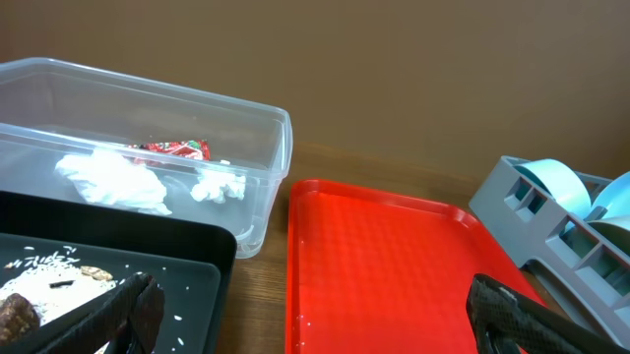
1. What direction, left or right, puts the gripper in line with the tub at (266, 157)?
For the tub at (266, 157), it's left.
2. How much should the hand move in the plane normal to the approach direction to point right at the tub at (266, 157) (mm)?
Move 73 millimetres to the left and 107 millimetres down.
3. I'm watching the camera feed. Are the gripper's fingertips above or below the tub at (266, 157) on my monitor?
In the frame, the gripper's fingertips are below the tub at (266, 157).
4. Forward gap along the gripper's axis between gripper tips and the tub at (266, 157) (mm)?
363 millimetres.
